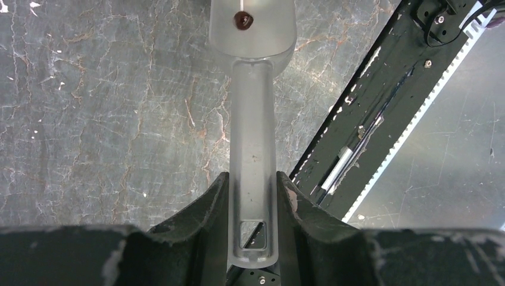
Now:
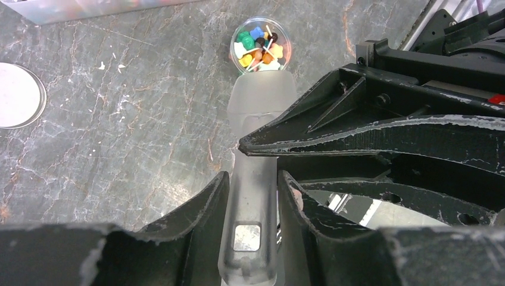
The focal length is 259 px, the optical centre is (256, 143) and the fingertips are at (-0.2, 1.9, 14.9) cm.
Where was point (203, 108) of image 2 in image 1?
[171, 59]
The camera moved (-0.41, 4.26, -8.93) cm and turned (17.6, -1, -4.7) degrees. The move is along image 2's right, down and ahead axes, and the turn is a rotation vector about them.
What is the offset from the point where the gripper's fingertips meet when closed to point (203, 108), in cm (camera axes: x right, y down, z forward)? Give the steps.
In image 1: (171, 59)
Lens distortion: small
With the camera's turn undone = (171, 59) rotated by (-17.6, 1, 4.7) degrees = (184, 135)
Parallax in y = 135 - 108 = 27 px
Pixels from centre = 135 - 143 = -8 px
Depth = (focal length · move down - pixels from centre · move ahead) / parallax = (259 · 4.26 - (-8) · (-8.93)) / 27 = (1103.34 - 71.44) / 27 = 1031.9 / 27 = 38.2 cm
Right of the camera = (x - centre x) · depth / focal length = (203 - 256) · 38.2 / 259 = -7.8 cm
Down from the camera = (y - centre y) · depth / focal length = (108 - 143) · 38.2 / 259 = -5.2 cm
From the fingertips = (right, down, depth) - fingertips = (-7.8, -5.2, 38.2) - (-0.2, 1.9, 14.9) = (-7.6, -7.1, 23.3) cm
Between the fingers? no
